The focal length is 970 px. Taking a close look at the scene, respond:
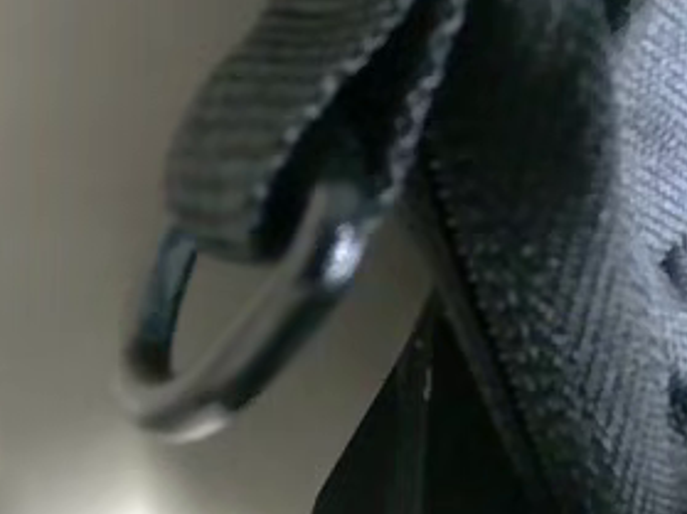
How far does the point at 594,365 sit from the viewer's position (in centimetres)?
5.9

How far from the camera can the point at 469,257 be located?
5.9 centimetres

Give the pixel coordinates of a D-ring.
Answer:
[240, 345]

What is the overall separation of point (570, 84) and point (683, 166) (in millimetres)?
21

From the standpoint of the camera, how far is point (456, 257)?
59mm

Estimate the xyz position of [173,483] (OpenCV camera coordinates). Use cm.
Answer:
(-1.5, 2.0, 9.1)

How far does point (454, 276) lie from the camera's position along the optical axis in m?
0.060

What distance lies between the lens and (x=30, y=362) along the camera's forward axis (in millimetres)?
82

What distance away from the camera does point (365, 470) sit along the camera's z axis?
6.6 centimetres

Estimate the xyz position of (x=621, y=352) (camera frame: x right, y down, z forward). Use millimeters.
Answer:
(17, 6, 60)

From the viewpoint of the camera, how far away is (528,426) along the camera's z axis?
0.060m

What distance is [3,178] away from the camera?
0.257 feet
